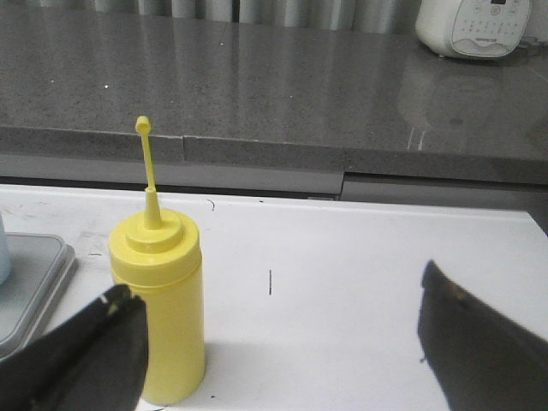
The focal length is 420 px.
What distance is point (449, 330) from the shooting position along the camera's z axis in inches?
3.68

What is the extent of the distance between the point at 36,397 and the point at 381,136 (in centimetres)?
57.5

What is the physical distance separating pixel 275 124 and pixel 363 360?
334 mm

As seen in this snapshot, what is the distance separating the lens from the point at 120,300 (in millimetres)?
89

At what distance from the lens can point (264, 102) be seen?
2.178 ft

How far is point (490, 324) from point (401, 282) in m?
0.436

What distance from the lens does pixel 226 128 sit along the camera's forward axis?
0.583 metres

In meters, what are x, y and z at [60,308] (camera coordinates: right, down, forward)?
(-0.213, 0.114, 0.429)

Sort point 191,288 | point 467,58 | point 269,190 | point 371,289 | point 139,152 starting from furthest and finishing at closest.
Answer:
point 467,58 > point 269,190 > point 139,152 > point 371,289 > point 191,288

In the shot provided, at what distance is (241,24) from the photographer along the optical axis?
1044 mm

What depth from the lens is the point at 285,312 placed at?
449mm

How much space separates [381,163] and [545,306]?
0.823ft

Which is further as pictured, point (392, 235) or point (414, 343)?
point (392, 235)

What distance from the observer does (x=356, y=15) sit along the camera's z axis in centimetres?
106.0

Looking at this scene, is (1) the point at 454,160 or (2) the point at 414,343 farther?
(1) the point at 454,160

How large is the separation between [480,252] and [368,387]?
26.6 cm

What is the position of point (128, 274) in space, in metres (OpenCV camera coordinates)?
(-0.092, 0.051, 0.272)

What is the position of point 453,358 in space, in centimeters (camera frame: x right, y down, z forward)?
(3.9, 3.5, 9.2)

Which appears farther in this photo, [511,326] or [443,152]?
[443,152]

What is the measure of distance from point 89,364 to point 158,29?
987 millimetres

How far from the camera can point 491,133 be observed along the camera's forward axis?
62.7cm

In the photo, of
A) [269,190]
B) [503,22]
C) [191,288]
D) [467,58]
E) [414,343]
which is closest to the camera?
[191,288]

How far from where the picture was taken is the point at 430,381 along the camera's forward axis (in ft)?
1.298
